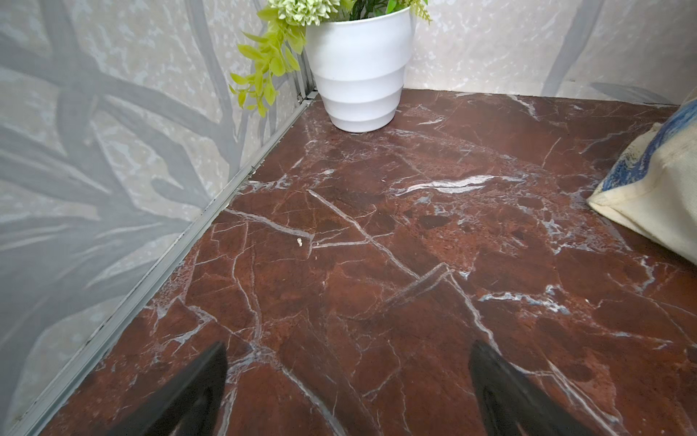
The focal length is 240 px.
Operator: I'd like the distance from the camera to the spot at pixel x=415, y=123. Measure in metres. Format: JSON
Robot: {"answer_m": 0.314}
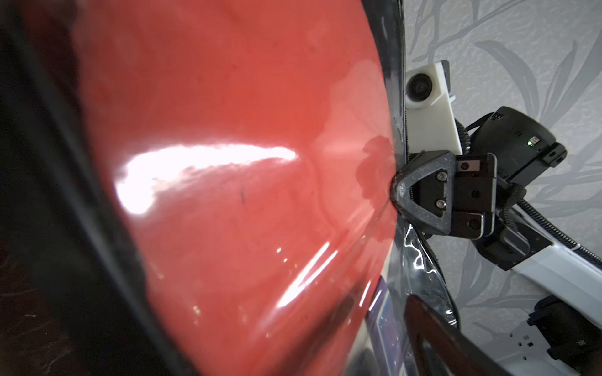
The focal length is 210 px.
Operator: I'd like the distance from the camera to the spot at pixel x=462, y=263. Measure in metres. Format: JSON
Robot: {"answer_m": 0.664}
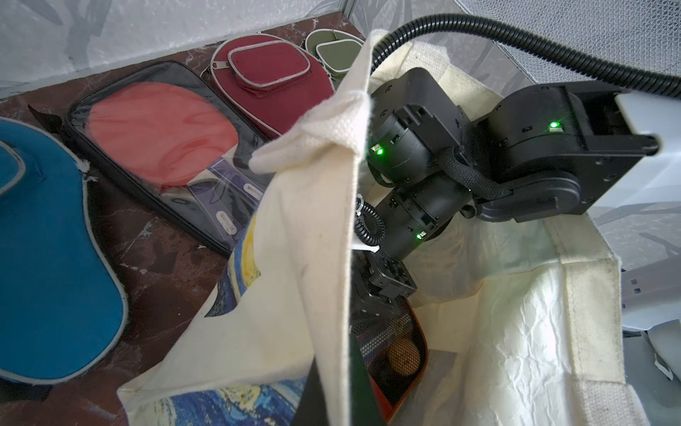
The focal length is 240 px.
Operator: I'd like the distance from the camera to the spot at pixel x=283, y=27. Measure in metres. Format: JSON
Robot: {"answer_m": 0.526}
